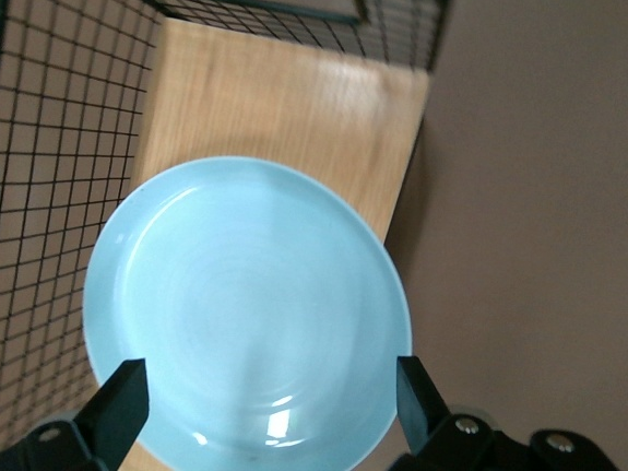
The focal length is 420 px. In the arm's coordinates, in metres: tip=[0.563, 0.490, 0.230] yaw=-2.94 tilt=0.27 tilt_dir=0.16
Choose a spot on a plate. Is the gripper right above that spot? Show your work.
Plate: pixel (237, 277)
Where the gripper would land: (310, 310)
Gap right in the picture ≈ -0.042 m
Gap up in the picture ≈ 0.015 m
Picture right, in the arm's axes = (cos(yaw), sin(yaw)) = (cos(-2.94), sin(-2.94)) = (-0.980, -0.200)
Picture up, in the arm's axes = (-sin(yaw), cos(yaw)) = (0.200, -0.980)
Move = gap right · picture right + gap up · picture up = -0.042 · (-0.980, -0.200) + 0.015 · (0.200, -0.980) = (0.044, -0.006) m
Goal = tip + move = (0.563, 0.490) + (0.044, -0.006) = (0.607, 0.484) m
Distance to move = √(0.044² + (-0.006)²) = 0.044 m
Lined up (within 0.02 m)? 0.044 ≥ 0.02, so no
